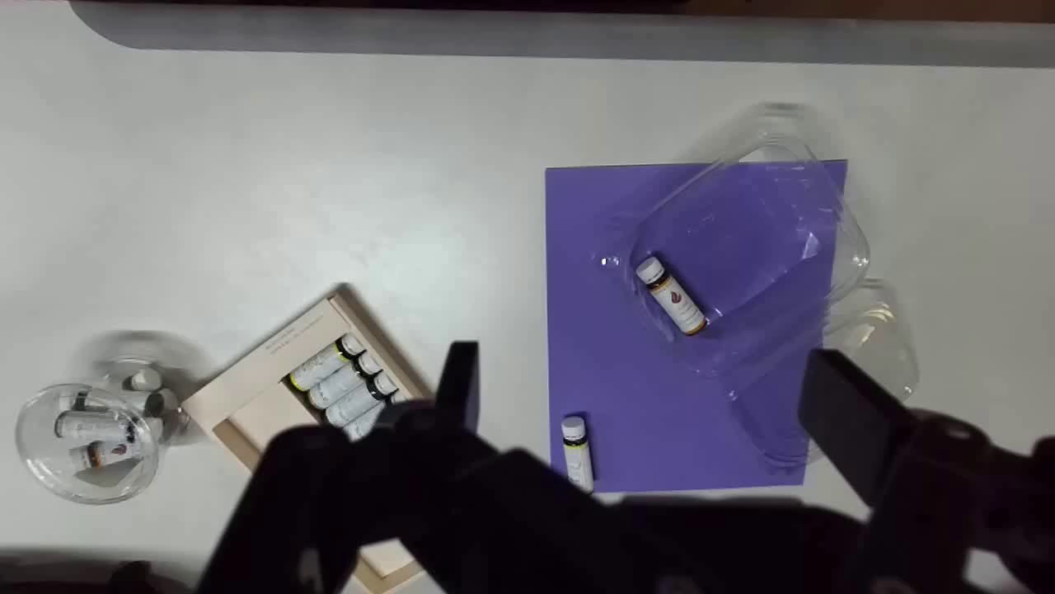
| the purple sheet camera depth (cm) | 57.1 |
| estimated 3D distance, the box located at (284, 346) to the purple sheet located at (569, 346) (cm) | 25.8 |
| the purple sheet physical width (cm) | 25.9 |
